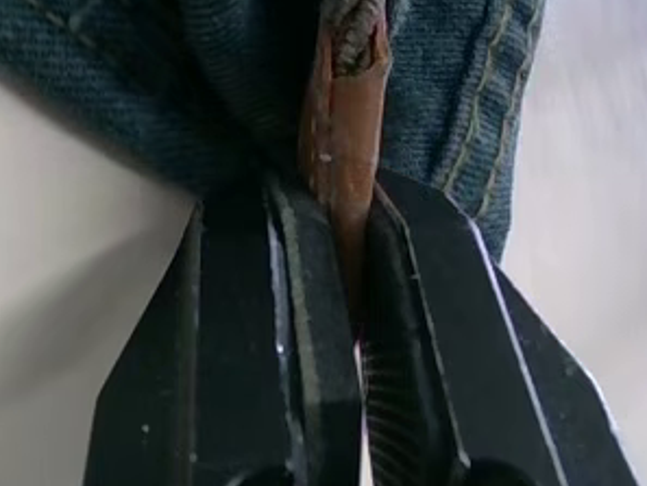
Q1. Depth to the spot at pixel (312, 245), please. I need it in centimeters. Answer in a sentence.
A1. The z-distance from the camera to the spot at pixel (312, 245) is 7.6 centimeters.

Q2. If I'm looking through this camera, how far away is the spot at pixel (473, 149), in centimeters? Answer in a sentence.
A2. The range from the camera to the spot at pixel (473, 149) is 12.9 centimeters.

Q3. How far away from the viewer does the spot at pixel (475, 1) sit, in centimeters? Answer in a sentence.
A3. In camera coordinates, the spot at pixel (475, 1) has a depth of 13.1 centimeters.

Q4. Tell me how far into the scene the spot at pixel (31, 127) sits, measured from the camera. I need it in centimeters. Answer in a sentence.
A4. In camera coordinates, the spot at pixel (31, 127) has a depth of 8.4 centimeters.

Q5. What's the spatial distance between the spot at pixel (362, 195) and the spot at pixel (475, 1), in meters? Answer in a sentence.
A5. The 3D distance between the spot at pixel (362, 195) and the spot at pixel (475, 1) comes to 0.063 meters.

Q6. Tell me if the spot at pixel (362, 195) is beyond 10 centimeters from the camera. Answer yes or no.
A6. No

